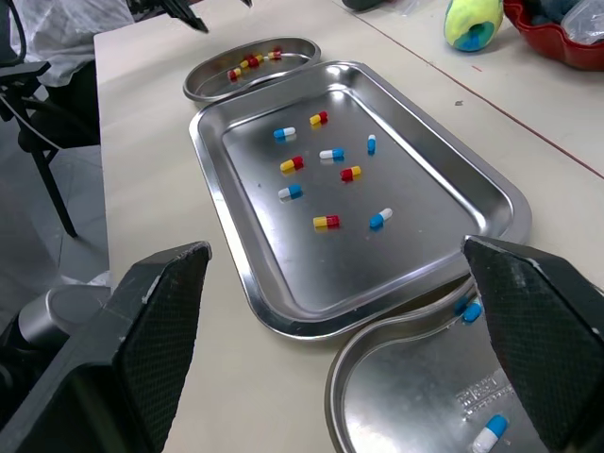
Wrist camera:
Tell me if the spot at pixel (311, 58) is farther away than the spot at pixel (271, 278).
Yes.
Looking at this photo, would you say the spot at pixel (376, 38) is nearer to the camera than the spot at pixel (417, 421)?
No.
Depth to the spot at pixel (350, 346), please. Reply in plain English.
I'd estimate 21.5 centimetres.
By what amount is the spot at pixel (222, 185) deeper than the spot at pixel (340, 264)? Reply in plain English.
Roughly 5.7 centimetres farther from the camera.
